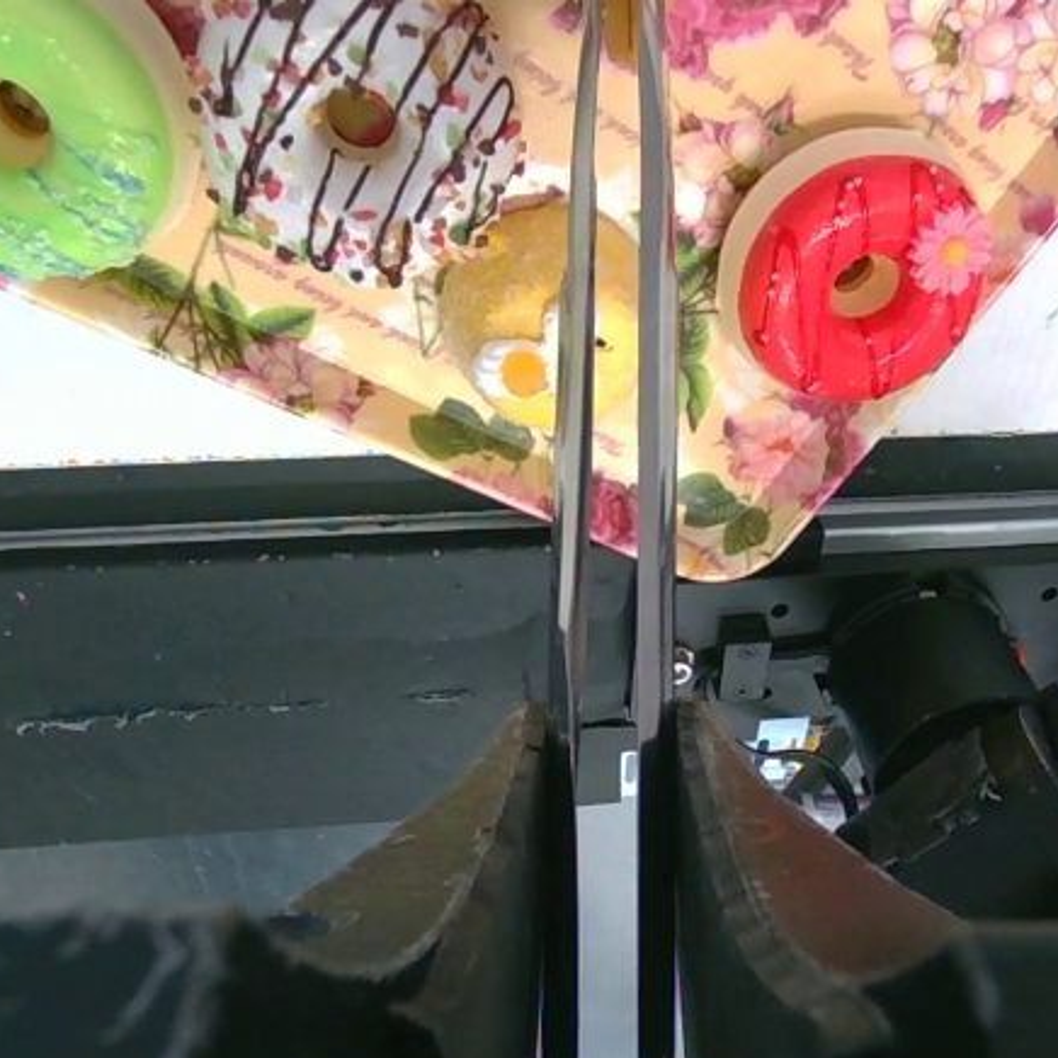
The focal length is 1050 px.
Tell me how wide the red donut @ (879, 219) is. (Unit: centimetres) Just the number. 5.8
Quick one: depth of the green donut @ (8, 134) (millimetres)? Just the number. 215
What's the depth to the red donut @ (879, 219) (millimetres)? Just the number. 244
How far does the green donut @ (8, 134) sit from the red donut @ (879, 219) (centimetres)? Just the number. 19.0
